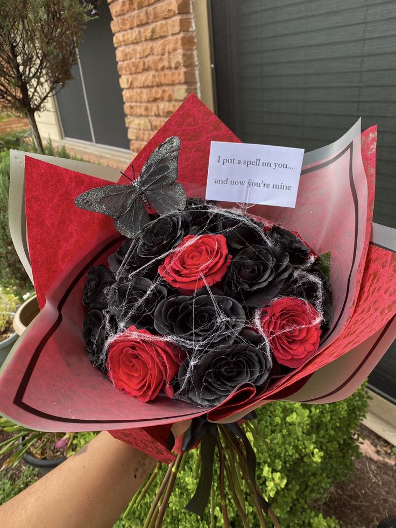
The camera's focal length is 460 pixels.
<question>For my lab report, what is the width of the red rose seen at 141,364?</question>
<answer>About 0.067 meters.</answer>
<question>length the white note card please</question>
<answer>About 0.096 meters.</answer>
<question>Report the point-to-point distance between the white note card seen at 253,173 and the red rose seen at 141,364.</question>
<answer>About 0.236 meters.</answer>
